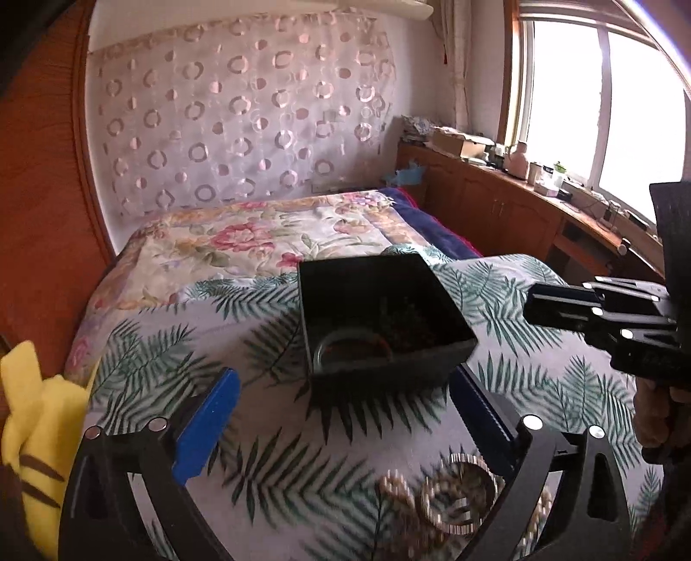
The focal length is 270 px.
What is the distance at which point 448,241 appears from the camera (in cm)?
101.1

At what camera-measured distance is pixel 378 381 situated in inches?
7.06

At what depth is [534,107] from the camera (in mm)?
1208

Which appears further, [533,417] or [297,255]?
[297,255]

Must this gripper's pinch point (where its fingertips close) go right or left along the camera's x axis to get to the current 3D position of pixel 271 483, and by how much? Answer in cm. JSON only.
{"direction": "left", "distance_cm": 5.1}

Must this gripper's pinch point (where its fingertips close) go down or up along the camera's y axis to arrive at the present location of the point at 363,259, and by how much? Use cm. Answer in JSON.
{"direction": "up", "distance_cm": 6.9}

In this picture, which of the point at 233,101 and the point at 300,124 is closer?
the point at 233,101

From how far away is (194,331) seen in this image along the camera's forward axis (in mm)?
250

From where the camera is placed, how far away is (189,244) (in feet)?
3.048

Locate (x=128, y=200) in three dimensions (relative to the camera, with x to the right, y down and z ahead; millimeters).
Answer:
(-1631, -701, 1412)

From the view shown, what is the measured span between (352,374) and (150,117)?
6.872 feet

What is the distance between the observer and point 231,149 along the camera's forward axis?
5.152 ft

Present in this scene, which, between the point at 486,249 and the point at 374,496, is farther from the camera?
the point at 486,249

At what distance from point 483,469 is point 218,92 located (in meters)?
2.109

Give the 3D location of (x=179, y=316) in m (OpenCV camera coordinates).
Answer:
(-0.192, 0.027, 0.265)

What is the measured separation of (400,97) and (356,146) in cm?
60.4

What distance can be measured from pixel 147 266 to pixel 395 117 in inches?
81.09

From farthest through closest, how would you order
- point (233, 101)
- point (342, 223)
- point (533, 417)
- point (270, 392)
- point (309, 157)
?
point (309, 157), point (233, 101), point (342, 223), point (270, 392), point (533, 417)

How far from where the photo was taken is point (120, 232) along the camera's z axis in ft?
4.923

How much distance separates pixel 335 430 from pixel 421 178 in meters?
1.941

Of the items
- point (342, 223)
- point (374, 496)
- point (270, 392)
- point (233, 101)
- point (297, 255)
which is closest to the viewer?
point (374, 496)

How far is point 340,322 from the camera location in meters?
0.263

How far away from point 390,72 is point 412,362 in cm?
228.0

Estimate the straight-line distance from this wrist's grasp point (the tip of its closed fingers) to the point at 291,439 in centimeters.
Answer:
9.5

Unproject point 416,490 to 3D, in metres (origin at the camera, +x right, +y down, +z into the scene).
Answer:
(0.050, 0.138, 0.143)

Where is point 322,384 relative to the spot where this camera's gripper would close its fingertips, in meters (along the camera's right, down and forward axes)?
(-0.015, 0.025, 0.038)

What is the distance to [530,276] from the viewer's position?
35.5 centimetres
